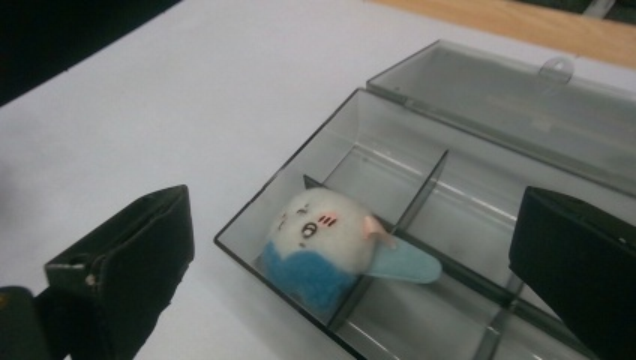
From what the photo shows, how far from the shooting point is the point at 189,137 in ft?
0.84

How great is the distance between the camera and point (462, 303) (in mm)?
160

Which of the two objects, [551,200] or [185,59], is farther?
[185,59]

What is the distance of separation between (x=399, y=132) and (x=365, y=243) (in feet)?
0.30

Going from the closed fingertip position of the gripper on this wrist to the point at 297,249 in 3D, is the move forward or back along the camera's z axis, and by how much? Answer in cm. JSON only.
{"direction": "forward", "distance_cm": 3.5}

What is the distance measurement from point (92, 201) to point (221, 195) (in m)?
0.10

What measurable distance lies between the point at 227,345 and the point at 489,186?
166mm

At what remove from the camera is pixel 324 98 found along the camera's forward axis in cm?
26.4

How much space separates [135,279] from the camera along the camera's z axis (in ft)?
0.20

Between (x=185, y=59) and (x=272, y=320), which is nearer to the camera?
(x=272, y=320)

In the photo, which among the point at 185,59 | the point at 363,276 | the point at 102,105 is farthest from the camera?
the point at 185,59

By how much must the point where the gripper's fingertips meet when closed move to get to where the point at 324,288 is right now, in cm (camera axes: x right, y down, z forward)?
(-0.6, 4.0, 2.5)

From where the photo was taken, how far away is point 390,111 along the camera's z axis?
196 millimetres

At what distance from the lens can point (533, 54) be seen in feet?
0.86

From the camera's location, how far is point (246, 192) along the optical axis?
0.718ft

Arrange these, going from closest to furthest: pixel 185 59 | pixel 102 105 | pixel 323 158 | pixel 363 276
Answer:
1. pixel 363 276
2. pixel 323 158
3. pixel 102 105
4. pixel 185 59

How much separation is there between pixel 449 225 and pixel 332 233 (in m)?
0.08

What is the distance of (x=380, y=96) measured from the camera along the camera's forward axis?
0.634 ft

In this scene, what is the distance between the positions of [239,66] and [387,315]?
249 mm

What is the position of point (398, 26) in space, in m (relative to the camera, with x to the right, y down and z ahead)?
(0.077, -0.147, 0.311)

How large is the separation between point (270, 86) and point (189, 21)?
167mm

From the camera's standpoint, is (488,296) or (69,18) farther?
(69,18)

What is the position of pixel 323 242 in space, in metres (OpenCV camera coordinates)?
(0.003, 0.027, 0.143)

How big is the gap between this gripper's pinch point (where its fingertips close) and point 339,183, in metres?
0.10

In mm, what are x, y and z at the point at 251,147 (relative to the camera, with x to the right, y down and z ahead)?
(-49, -24, 242)

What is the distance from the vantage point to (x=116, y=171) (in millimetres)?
244

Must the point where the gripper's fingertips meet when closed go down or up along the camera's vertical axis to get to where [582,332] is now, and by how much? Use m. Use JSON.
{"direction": "down", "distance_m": 0.026}
